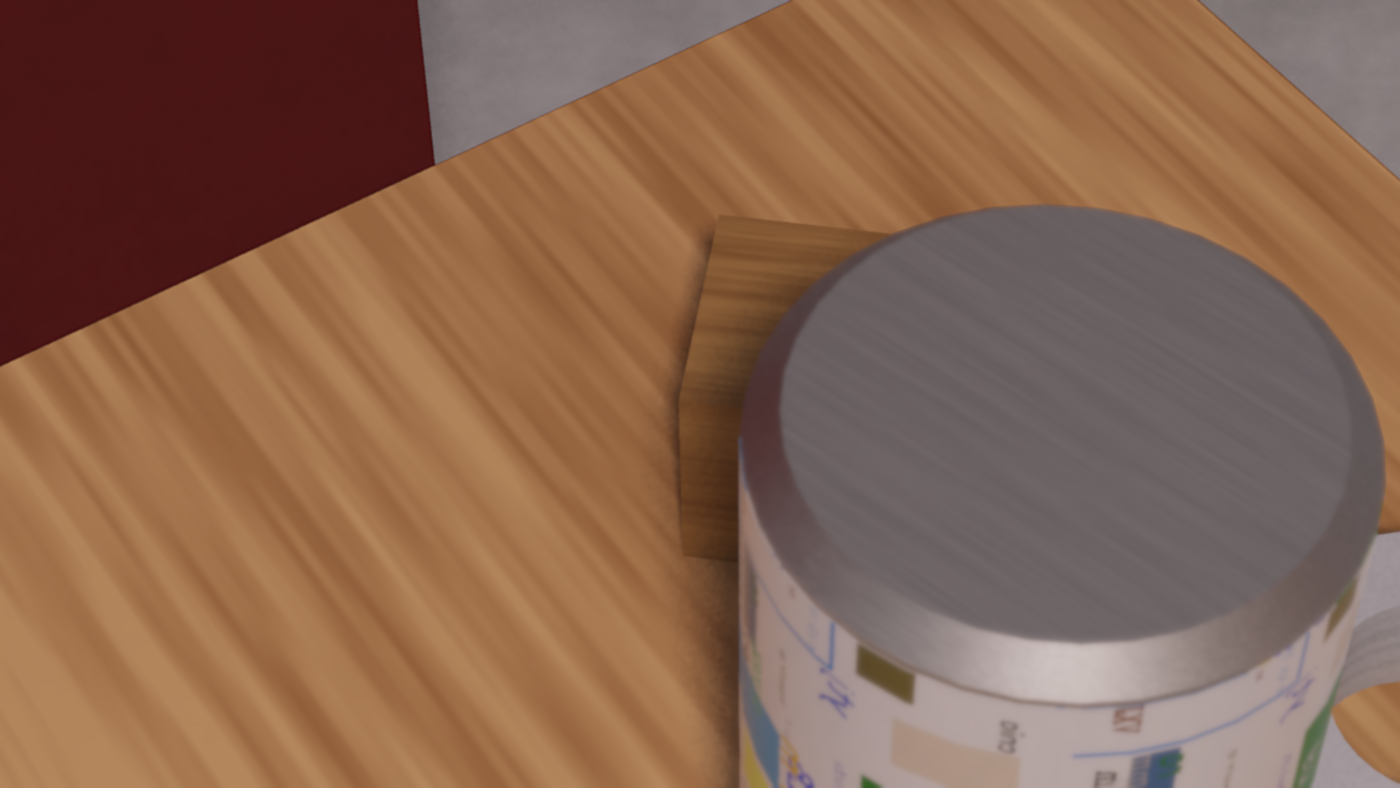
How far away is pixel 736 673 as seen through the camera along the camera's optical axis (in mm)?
446

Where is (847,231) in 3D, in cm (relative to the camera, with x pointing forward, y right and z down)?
(45.3, 2.1, -2.4)

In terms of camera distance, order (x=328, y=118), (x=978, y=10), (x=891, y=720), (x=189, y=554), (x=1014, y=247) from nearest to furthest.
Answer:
(x=891, y=720) < (x=1014, y=247) < (x=189, y=554) < (x=978, y=10) < (x=328, y=118)

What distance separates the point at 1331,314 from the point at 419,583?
0.489 feet

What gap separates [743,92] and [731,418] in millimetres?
104

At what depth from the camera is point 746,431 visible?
322mm

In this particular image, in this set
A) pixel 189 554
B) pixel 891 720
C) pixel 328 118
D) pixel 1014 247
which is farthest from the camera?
pixel 328 118

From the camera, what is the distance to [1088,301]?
1.077 ft

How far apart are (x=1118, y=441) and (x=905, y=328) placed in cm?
2.6

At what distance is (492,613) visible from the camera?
454mm

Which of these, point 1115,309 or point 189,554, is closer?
point 1115,309

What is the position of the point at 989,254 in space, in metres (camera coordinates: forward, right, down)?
(0.333, 0.031, -0.015)

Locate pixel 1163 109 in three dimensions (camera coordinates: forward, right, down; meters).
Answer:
(0.519, 0.077, -0.047)

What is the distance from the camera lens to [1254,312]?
0.327 metres

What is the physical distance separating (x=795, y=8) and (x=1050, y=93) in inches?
1.85

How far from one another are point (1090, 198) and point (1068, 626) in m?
0.213

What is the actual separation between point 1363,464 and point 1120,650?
0.116 ft

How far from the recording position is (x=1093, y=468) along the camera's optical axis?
31.4 centimetres

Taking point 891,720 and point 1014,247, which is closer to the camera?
point 891,720

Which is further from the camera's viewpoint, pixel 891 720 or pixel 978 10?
pixel 978 10

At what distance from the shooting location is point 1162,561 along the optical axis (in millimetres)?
306

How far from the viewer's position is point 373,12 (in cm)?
90.8

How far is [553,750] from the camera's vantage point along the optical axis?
1.438ft
